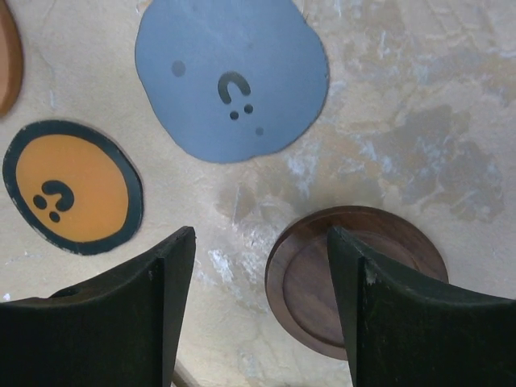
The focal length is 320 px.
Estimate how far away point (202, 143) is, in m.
0.156
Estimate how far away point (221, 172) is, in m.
0.161
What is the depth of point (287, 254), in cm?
16.2
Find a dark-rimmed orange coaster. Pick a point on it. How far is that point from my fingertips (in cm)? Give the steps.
Where the fingertips would meet: pixel (260, 231), depth ≈ 15.0 cm
Dark-rimmed orange coaster: pixel (74, 185), depth ≈ 18.3 cm
Ahead = object depth - fingertip depth = 18.3 - 15.0 = 3.3 cm
Right of the fingertips ≈ -10.9 cm
Down from the fingertips ≈ -2.3 cm
Distance = √(ahead² + right² + down²) = √(3.3² + (-10.9)² + (-2.3)²) = 11.6 cm
